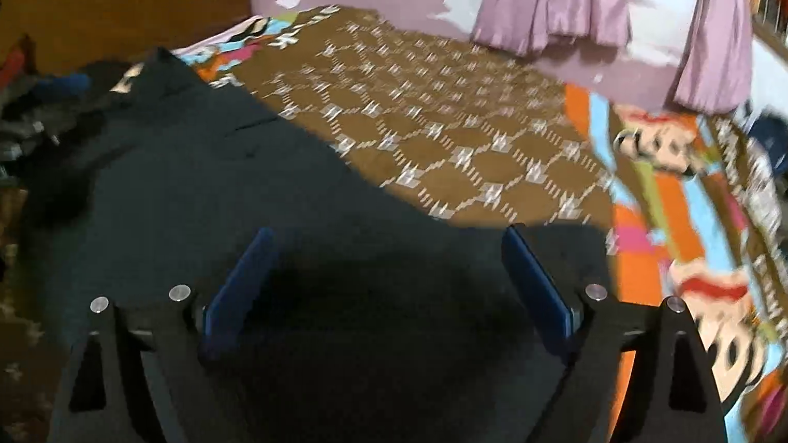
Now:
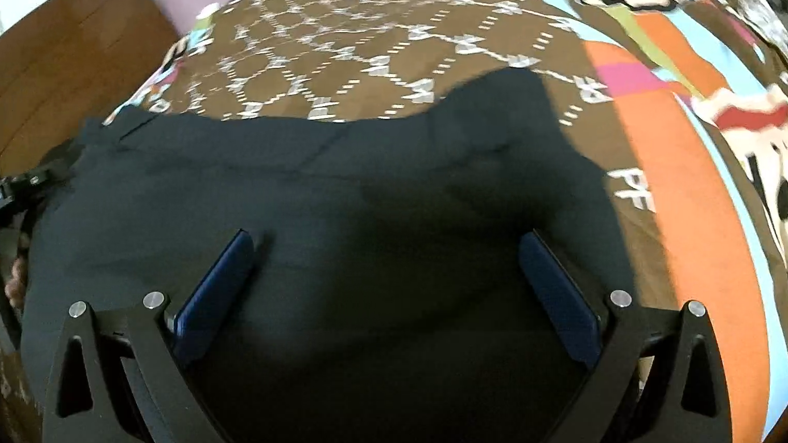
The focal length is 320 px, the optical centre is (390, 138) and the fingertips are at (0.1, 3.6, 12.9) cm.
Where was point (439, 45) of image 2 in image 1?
[514, 164]
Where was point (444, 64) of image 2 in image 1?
[512, 182]
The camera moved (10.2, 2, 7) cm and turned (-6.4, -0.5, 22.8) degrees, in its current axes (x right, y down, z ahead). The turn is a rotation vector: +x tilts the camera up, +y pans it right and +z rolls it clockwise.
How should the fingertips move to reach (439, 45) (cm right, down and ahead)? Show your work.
Same point in image 1: (514, 164)
Lens distortion: too large to triangulate
Depth: about 31.1 cm
Right of the camera: about 4.9 cm
Down from the camera: about -9.3 cm
From the fingertips = (right, down, depth) - fingertips = (4.9, -9.3, 31.1) - (0.1, 3.6, 12.9) = (4.8, -12.9, 18.2) cm
Is that point where the fingertips would close? no
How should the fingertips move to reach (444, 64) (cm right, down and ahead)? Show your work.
Same point in image 1: (512, 182)
Lens distortion: too large to triangulate
Depth: about 29.1 cm
Right of the camera: about 5.1 cm
Down from the camera: about -6.9 cm
From the fingertips = (right, down, depth) - fingertips = (5.1, -6.9, 29.1) - (0.1, 3.6, 12.9) = (5.0, -10.5, 16.2) cm
Is that point where the fingertips would close? no
